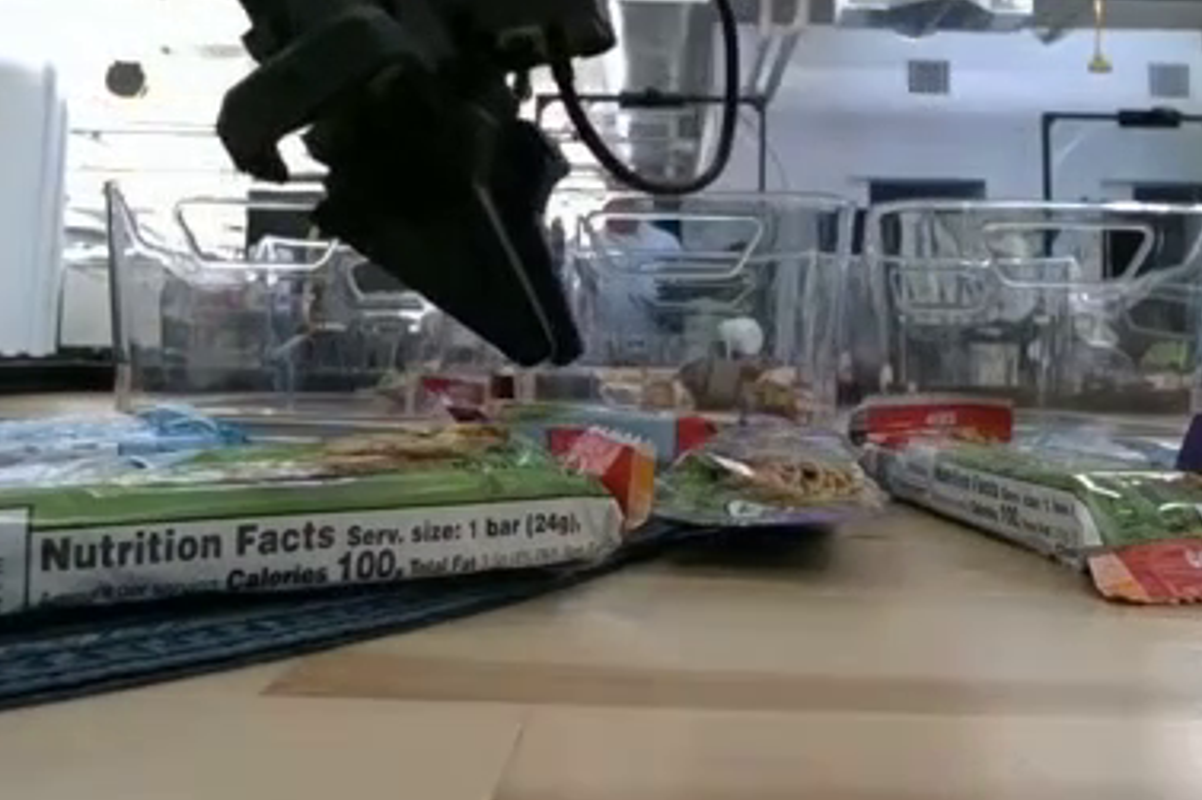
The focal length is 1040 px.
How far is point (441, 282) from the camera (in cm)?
31.5
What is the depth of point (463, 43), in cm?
34.1
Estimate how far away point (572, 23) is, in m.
0.346
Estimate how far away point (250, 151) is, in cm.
26.4
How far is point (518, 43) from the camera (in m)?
0.352
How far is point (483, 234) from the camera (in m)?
0.313
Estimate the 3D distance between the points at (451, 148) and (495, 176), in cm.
7.7
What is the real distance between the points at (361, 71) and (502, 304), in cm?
8.6
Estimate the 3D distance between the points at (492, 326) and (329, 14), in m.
0.104
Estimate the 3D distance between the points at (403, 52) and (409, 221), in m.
0.070
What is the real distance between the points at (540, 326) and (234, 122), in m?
0.105
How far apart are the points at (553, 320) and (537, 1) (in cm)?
10.9
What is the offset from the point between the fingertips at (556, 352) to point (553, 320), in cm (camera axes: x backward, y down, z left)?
-2.3, -0.9, 0.3
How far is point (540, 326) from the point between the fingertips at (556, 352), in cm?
2.8
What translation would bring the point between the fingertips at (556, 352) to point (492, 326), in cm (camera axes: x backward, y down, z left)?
2.6, -1.0, 1.7
